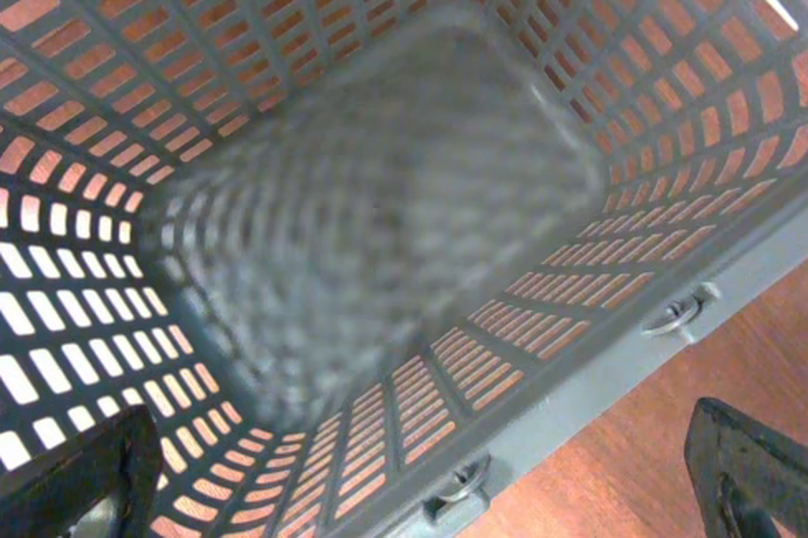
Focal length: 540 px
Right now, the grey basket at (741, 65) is 0.285 metres from the gripper tips.
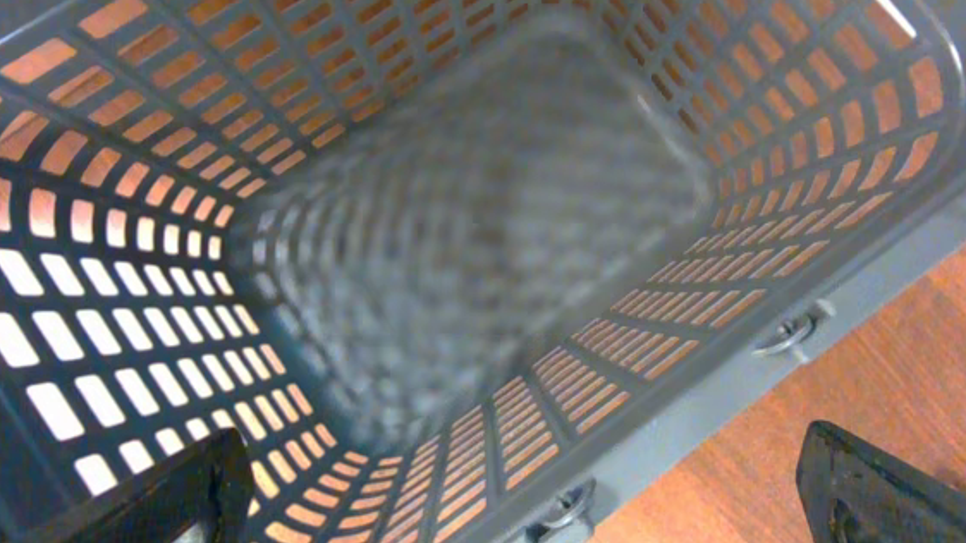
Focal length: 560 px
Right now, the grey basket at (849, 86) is 0.291 metres from the gripper tips.
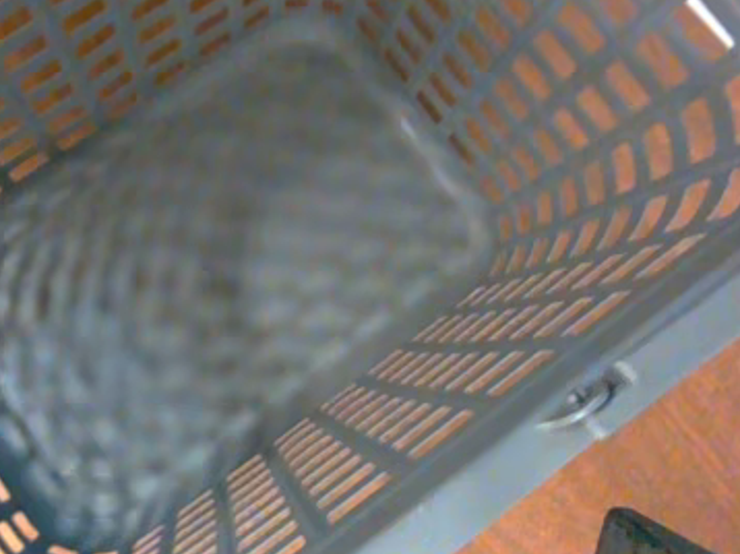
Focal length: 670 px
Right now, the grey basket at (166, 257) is 0.369 metres from the gripper tips.
